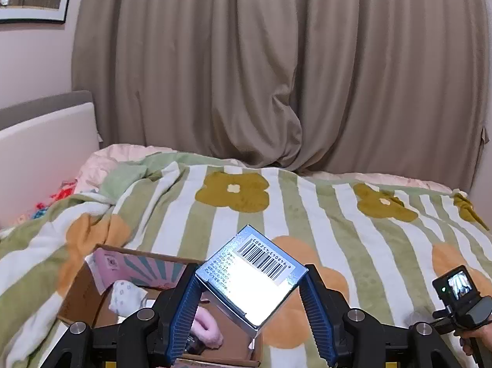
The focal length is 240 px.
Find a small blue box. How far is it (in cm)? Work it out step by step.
Location: (250, 277)
Edges: (221, 309), (274, 244)
Apparent size = √((274 - 221)² + (309 - 244)²) = 84 px
Physical size ≈ 3.6 cm
Distance = focal length × physical size / apparent size = 240 × 3.6 / 84 = 10.3 cm
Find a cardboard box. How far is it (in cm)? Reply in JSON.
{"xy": [230, 366], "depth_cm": 25.0}
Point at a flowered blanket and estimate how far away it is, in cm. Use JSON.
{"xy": [378, 243], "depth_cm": 58.4}
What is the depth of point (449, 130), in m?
0.921
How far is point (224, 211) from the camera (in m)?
0.697
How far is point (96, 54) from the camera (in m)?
0.837
